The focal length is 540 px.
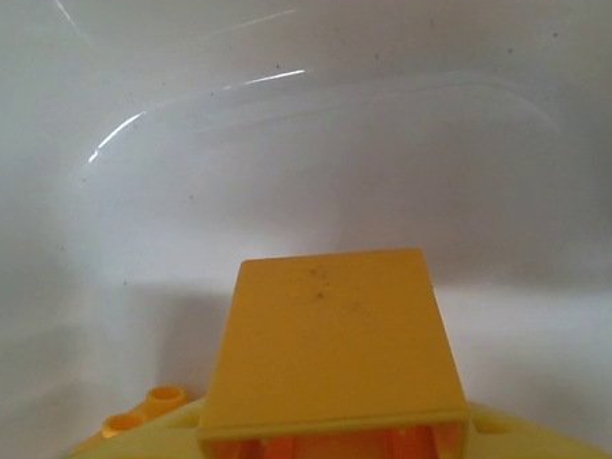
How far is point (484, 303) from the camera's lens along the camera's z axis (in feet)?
0.377

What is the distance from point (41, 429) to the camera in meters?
0.150

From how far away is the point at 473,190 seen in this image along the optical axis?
4.41 inches

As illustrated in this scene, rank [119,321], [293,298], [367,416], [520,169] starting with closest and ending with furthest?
[367,416] → [293,298] → [520,169] → [119,321]

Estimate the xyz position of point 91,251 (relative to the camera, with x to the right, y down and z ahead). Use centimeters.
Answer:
(-5.5, 0.6, 14.2)

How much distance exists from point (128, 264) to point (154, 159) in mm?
28

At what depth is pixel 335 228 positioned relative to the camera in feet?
0.405

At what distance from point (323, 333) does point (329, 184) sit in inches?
1.94

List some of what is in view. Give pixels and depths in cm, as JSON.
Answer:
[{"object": "white tub", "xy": [340, 98], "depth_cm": 11.8}, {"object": "orange brick", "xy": [333, 349], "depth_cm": 7.7}]

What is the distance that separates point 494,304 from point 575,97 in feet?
0.156

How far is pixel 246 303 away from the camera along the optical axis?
0.089m

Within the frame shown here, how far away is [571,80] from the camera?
10.9cm

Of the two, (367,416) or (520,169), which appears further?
(520,169)

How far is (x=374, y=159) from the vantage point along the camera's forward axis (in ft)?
0.389

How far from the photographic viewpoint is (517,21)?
0.362ft

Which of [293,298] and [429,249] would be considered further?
[429,249]

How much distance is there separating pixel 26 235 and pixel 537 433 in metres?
0.129

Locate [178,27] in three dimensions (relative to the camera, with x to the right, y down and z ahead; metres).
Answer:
(-0.027, -0.043, 0.114)
